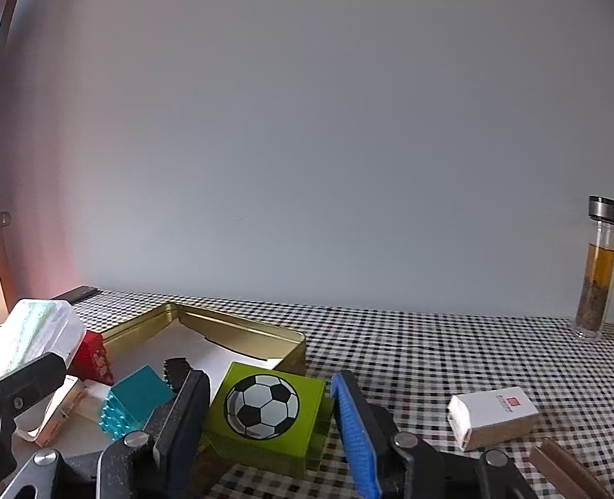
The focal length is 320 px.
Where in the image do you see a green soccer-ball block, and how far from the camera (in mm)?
(270, 416), 95 mm

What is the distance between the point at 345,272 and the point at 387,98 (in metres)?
0.27

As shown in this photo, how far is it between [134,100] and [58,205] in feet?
1.14

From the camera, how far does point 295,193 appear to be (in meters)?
0.48

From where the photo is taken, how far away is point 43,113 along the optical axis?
0.58m

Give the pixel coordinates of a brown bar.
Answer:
(571,478)

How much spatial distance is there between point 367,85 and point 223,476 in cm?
49.4

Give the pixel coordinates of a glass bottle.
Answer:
[600, 271]

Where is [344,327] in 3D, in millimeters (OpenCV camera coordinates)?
(51, 103, 414)

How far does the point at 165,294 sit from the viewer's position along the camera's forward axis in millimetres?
575

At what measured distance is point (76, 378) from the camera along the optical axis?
0.20 m

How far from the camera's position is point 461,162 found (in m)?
0.41

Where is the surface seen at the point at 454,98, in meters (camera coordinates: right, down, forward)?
(0.219, -0.227, 0.397)

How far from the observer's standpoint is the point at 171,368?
22.9cm

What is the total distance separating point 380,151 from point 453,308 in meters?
0.26

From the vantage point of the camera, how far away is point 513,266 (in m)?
0.42

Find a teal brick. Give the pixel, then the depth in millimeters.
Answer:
[135, 400], 165 millimeters

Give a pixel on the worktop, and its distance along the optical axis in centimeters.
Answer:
(447, 354), 33.7 centimeters

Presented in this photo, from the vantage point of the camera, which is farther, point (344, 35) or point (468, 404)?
point (344, 35)

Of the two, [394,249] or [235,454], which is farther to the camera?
[394,249]

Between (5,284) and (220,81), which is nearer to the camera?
(220,81)

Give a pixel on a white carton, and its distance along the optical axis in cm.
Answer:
(493, 416), 19.2 cm

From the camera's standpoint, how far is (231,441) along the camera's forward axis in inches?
3.50
